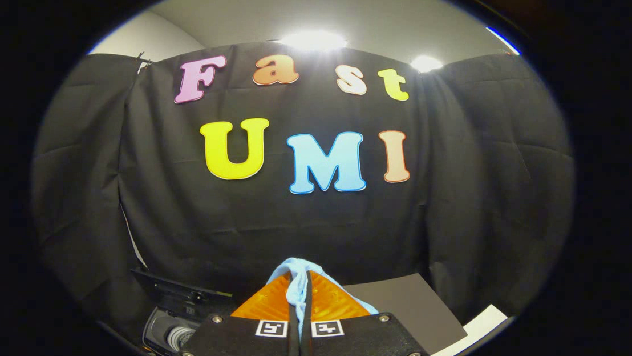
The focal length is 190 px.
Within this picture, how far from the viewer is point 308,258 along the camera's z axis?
838 mm

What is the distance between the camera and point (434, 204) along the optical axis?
872mm

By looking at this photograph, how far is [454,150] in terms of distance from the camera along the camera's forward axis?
787mm

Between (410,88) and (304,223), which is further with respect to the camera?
(410,88)

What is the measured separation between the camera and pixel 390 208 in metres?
0.909

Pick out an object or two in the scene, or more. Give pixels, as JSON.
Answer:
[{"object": "light blue cloth", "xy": [296, 272]}, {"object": "washing machine", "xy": [170, 331]}]

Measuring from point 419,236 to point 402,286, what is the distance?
0.539 meters

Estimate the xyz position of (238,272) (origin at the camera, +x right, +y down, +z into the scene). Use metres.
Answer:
(-0.384, 0.531, 0.757)

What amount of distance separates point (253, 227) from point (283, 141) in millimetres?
473

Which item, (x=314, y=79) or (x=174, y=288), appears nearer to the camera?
(x=174, y=288)

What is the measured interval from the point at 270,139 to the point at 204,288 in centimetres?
94.1

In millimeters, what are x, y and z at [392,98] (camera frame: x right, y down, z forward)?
(434, -523, 910)

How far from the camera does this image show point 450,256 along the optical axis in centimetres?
71.0

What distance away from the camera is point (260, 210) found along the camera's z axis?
2.644 feet

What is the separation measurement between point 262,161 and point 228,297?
0.647m

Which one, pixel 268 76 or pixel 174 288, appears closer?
pixel 174 288

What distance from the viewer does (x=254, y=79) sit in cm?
76.7

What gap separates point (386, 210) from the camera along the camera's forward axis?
0.905 metres
